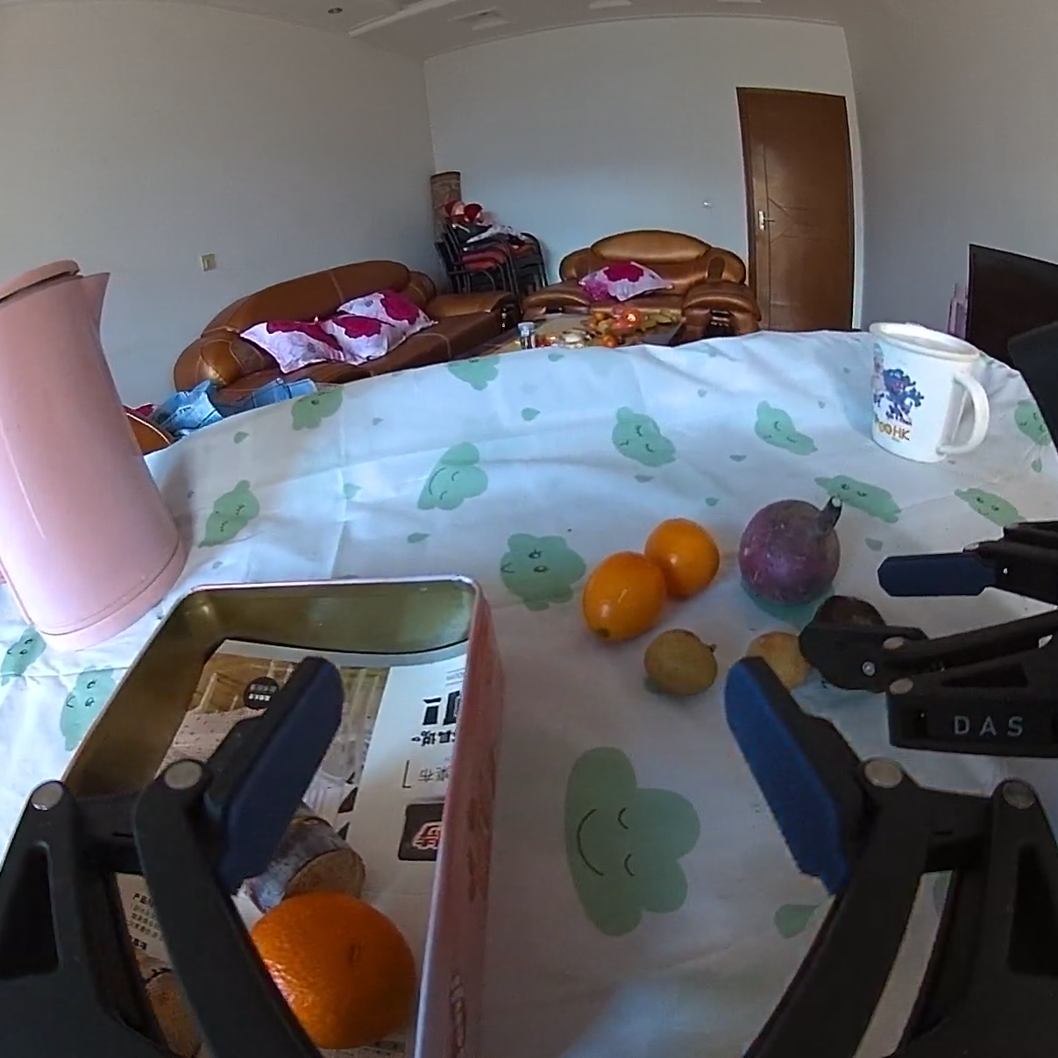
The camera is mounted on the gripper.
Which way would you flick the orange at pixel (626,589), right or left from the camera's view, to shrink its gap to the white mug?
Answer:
right
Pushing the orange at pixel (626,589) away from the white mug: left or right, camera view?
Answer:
left
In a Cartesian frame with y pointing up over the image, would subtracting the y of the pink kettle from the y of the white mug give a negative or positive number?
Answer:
positive
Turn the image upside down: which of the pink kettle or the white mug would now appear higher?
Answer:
the pink kettle
